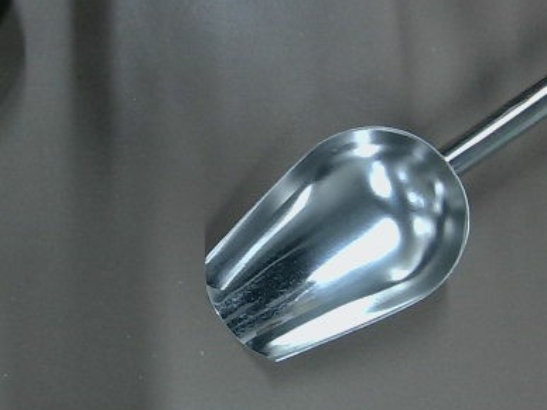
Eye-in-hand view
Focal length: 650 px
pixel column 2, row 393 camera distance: 36.1 centimetres.
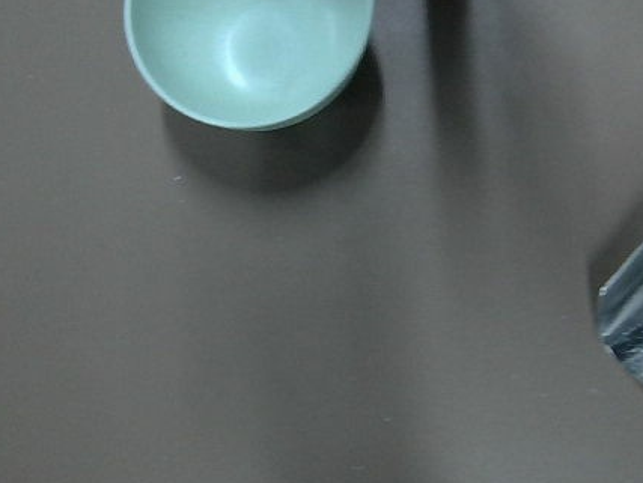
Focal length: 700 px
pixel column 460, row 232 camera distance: 39.3 centimetres.
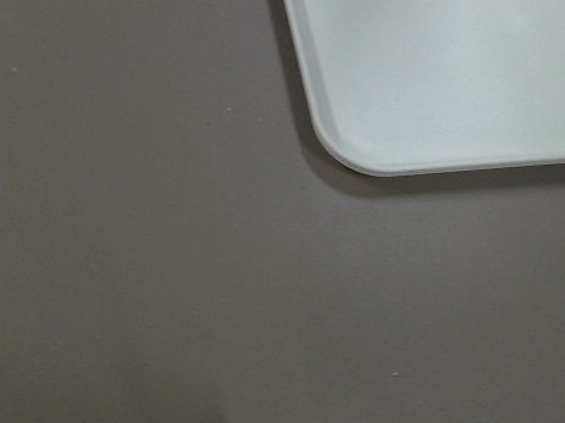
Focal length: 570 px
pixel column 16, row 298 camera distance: 24.3 centimetres.
